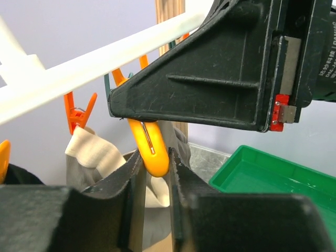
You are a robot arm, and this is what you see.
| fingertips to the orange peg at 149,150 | 3 cm. |
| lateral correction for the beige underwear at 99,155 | Left. |
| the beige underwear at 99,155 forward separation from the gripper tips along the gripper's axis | 4 cm. |
